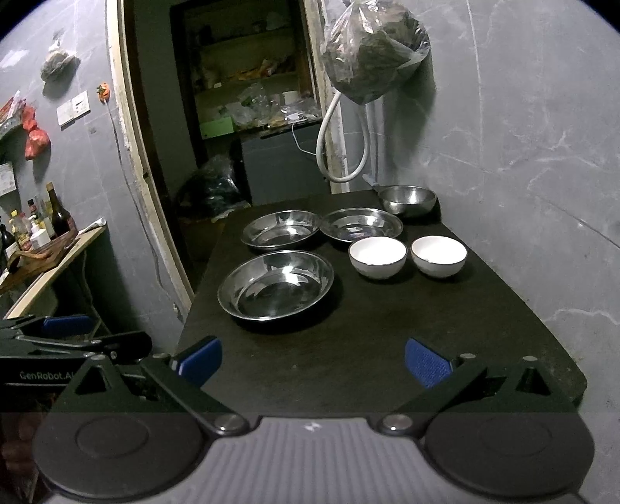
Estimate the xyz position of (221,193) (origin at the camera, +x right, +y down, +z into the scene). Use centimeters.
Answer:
(-65.6, -51.6, 188.5)

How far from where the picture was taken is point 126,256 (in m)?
1.06

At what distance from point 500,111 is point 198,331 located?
543 millimetres

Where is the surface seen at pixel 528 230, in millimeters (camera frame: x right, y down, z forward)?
(294, -52, 315)

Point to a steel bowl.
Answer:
[407,198]

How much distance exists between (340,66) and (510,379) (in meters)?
0.67

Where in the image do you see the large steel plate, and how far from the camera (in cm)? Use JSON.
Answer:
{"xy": [276, 285], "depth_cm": 44.3}

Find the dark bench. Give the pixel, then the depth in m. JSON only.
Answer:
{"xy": [388, 349], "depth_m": 0.316}

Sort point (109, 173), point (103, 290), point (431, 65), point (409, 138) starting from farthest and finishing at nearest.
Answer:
1. point (103, 290)
2. point (109, 173)
3. point (409, 138)
4. point (431, 65)

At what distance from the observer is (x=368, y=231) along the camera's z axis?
0.57 metres

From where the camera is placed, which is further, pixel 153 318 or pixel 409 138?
pixel 153 318

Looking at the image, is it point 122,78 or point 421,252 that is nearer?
point 421,252

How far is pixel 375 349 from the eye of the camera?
32.0 cm

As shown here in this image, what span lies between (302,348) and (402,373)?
12.3cm

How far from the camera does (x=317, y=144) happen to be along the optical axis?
32.93 inches

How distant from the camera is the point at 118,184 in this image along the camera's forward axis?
2.963 feet

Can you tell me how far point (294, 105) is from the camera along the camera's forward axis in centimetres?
145.4

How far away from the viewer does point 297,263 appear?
466 mm

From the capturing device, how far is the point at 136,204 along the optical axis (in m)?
0.96

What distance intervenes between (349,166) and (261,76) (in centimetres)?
143.2
